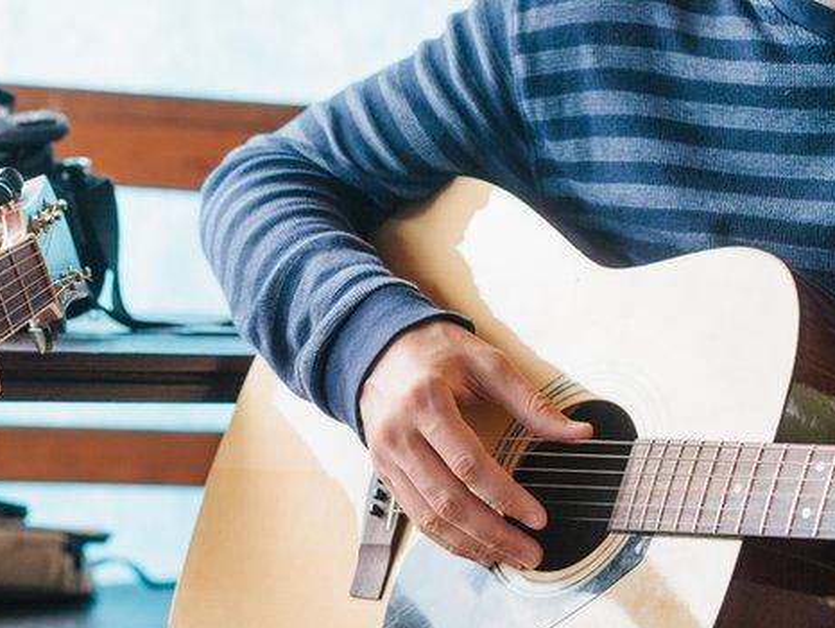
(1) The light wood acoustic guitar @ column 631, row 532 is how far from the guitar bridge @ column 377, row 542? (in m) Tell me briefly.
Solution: Best guess: 0.23 meters.
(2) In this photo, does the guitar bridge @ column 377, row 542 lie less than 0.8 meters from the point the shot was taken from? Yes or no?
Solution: No
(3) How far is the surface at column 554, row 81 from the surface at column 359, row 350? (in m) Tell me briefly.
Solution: 0.23 meters
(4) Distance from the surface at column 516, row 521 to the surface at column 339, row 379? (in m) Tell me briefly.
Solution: About 0.17 meters apart.
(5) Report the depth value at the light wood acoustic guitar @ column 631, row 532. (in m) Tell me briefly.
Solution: Approximately 1.60 meters.
